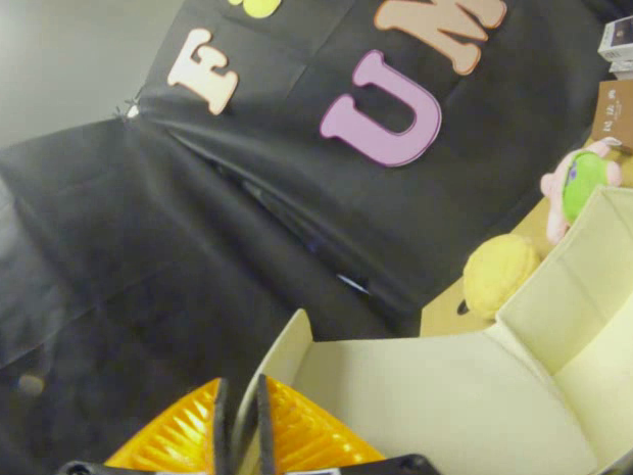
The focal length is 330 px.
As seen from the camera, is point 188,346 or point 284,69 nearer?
point 188,346

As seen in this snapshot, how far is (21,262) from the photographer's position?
54.3 centimetres

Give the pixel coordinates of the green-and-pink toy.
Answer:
(580,186)

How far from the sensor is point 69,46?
0.849 m

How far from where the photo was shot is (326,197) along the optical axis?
3.511 feet

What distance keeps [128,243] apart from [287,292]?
46.6 centimetres

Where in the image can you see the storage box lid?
(453, 411)

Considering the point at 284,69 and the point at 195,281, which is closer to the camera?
the point at 195,281

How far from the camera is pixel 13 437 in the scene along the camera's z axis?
303mm

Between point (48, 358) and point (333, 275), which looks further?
point (333, 275)

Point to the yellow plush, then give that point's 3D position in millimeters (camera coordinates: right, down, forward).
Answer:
(495, 274), at (331, 70, 545)

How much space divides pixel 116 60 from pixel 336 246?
49.25 inches

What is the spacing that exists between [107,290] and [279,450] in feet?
2.366

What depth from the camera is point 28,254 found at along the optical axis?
562mm

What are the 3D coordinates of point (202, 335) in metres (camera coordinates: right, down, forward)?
(-0.253, 0.259, 0.702)

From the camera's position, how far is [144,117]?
1103mm

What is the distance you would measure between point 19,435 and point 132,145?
1.038 m

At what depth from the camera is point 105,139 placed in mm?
928

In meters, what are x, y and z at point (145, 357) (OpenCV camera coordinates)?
(-0.349, 0.291, 0.594)

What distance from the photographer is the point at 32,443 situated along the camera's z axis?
1.055 ft
